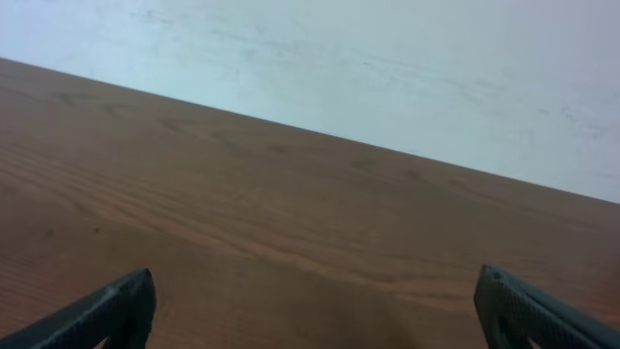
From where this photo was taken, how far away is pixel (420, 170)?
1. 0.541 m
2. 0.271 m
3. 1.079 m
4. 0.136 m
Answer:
1. 0.541 m
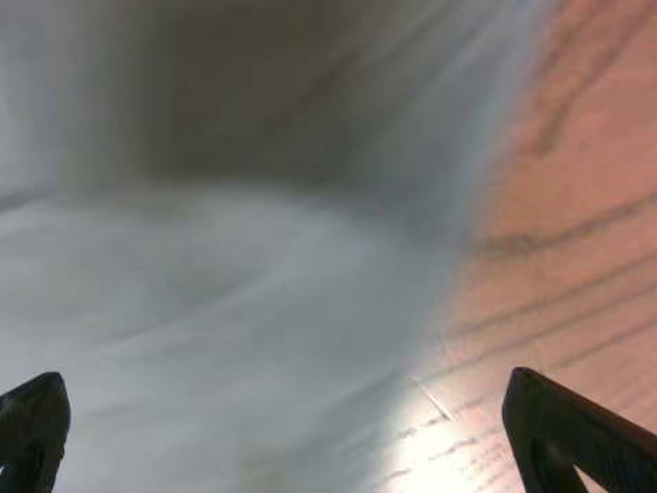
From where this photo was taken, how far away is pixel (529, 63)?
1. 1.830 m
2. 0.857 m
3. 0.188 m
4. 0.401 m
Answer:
3. 0.188 m
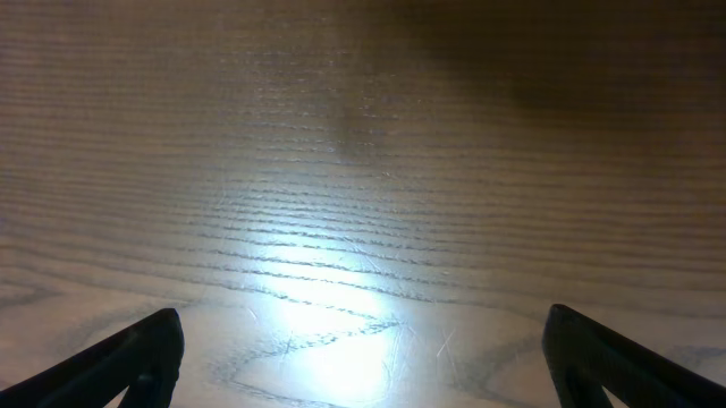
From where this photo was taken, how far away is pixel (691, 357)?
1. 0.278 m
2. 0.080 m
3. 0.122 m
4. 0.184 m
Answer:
4. 0.184 m
